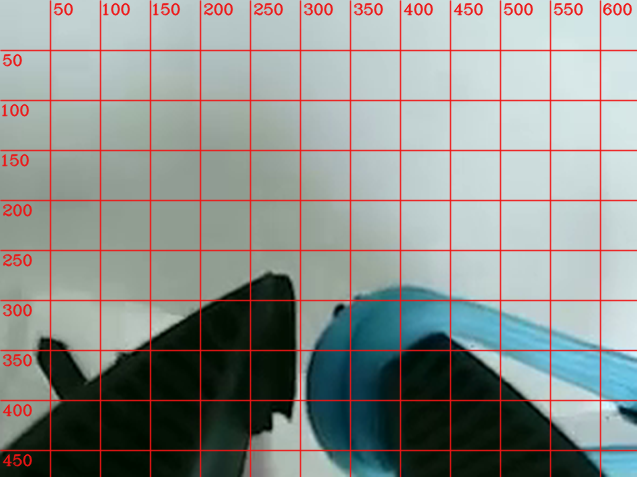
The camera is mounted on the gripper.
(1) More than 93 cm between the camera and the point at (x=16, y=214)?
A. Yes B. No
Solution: B
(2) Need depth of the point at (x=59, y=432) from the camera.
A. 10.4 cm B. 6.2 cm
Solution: A
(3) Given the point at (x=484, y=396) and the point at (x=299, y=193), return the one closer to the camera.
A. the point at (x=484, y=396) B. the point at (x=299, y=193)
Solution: A
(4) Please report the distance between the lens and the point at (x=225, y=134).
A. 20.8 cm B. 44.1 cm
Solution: B
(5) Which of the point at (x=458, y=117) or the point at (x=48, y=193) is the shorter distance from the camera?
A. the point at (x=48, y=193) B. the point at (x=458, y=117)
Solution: A
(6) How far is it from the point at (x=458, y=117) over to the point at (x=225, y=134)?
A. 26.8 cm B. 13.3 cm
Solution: B
